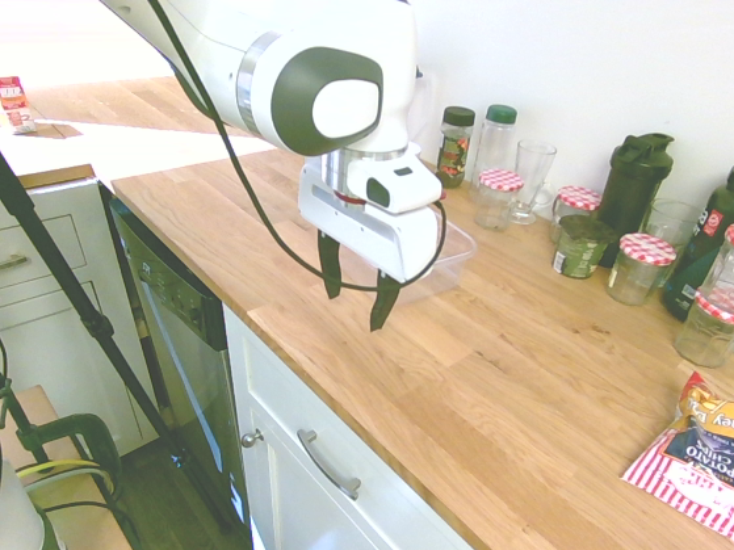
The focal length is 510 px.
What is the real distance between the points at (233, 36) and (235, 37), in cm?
0.4
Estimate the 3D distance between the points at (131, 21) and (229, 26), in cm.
7.2
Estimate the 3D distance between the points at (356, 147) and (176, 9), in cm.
17.8
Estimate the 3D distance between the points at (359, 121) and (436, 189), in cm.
11.0
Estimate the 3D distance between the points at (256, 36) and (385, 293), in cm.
27.6
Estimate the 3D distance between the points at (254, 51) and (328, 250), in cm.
26.2
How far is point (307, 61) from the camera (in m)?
0.376
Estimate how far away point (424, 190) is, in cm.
48.7
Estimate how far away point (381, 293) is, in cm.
57.3
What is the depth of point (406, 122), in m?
0.496
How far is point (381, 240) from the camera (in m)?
0.529
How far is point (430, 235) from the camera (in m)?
0.509
